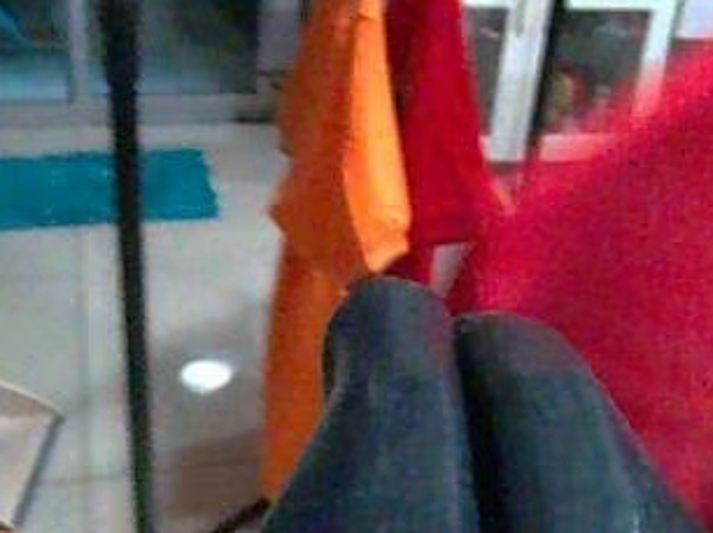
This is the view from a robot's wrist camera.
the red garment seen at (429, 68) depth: 33.8 inches
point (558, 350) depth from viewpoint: 3.3 inches
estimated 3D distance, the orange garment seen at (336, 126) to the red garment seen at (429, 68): 4.9 inches
